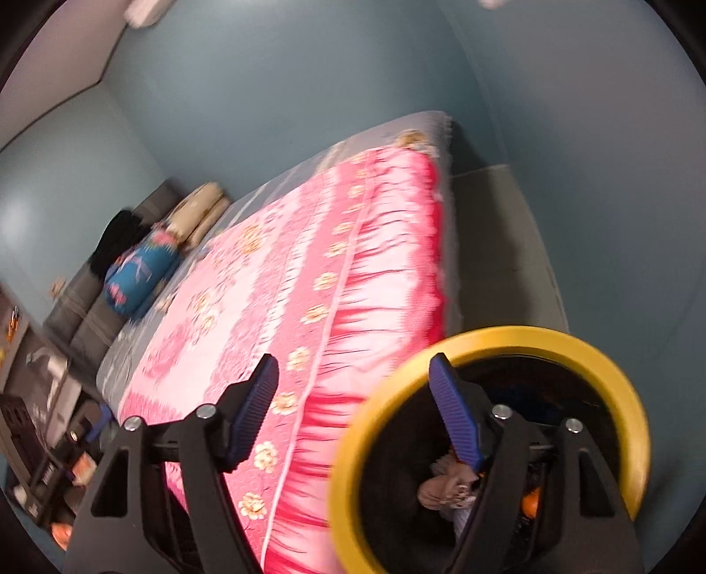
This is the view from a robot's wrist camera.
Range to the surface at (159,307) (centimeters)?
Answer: Roughly 104.0 cm.
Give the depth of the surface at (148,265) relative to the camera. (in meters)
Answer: Roughly 1.362 m from the viewpoint.
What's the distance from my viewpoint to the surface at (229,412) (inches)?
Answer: Around 3.0 in.
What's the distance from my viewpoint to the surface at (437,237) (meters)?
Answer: Somewhere near 0.520 m.
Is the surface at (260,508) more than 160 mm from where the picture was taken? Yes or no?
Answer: yes
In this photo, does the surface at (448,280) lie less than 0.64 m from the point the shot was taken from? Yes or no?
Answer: yes
